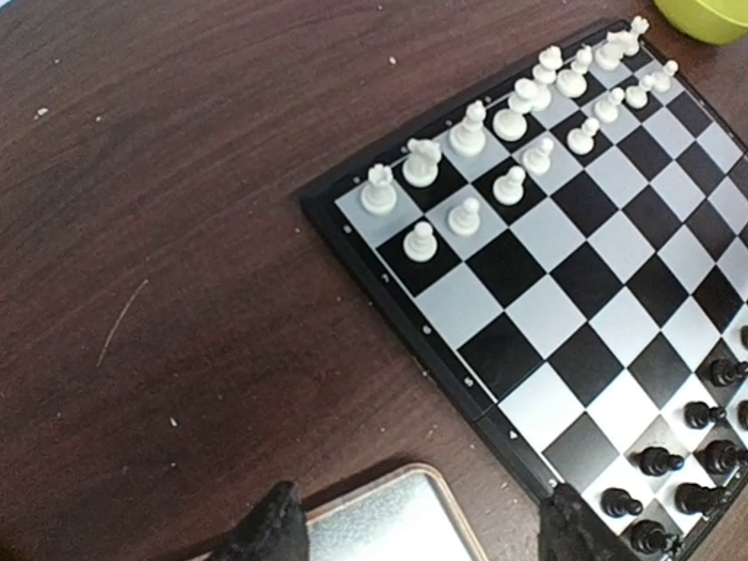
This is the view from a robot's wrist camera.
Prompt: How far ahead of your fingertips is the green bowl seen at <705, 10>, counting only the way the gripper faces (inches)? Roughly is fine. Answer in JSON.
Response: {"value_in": 12}

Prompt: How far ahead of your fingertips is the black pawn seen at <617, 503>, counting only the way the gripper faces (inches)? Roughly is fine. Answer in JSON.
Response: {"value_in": 3}

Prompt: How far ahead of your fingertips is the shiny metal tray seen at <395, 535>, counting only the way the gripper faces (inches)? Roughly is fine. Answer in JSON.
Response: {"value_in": 3}

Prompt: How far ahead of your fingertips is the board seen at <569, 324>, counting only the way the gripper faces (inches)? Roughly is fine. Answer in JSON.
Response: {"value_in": 6}

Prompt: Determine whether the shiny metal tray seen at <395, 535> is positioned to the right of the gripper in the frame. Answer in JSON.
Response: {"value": false}

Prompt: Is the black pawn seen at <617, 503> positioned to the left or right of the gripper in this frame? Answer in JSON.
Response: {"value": "right"}

